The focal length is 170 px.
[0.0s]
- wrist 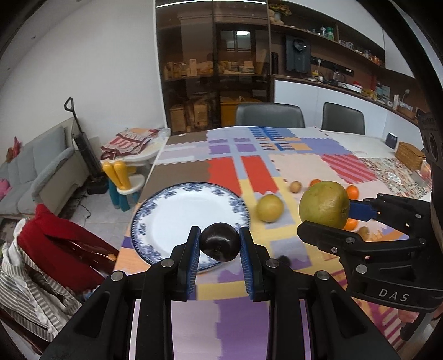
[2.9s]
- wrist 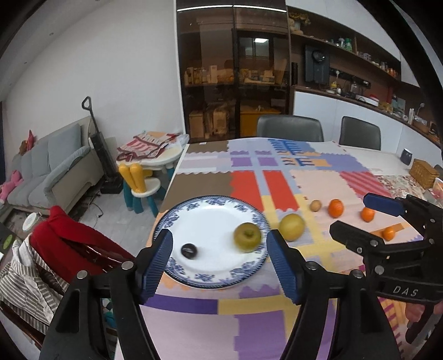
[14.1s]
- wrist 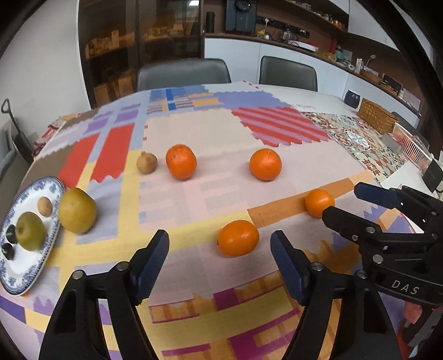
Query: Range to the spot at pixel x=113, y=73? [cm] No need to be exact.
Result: 84
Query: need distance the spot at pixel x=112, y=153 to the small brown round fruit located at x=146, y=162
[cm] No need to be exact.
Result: 11
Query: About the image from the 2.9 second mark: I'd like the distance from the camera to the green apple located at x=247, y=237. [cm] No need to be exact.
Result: 25
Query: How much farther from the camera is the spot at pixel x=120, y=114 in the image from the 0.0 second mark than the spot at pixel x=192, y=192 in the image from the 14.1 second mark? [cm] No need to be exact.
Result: 119
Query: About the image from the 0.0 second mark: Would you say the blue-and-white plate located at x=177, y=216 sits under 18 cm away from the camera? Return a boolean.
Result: false
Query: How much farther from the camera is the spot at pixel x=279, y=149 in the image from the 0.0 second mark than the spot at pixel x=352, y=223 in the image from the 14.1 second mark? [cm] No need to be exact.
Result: 45
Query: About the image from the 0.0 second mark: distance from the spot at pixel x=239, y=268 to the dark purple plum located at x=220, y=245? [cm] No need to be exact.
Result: 15
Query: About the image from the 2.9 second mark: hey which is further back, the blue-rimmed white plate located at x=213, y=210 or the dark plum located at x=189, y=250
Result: blue-rimmed white plate
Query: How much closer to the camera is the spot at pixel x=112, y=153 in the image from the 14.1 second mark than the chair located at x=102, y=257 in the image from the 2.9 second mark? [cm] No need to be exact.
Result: 5
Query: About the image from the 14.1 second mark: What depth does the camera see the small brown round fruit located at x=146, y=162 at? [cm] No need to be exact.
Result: 20
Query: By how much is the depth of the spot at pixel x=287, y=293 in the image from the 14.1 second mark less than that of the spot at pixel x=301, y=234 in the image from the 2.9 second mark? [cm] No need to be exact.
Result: 16
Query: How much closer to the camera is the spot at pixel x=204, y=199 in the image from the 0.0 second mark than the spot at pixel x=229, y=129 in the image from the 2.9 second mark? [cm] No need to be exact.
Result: 102
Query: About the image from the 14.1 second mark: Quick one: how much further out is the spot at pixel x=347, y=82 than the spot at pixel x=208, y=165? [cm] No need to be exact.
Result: 94
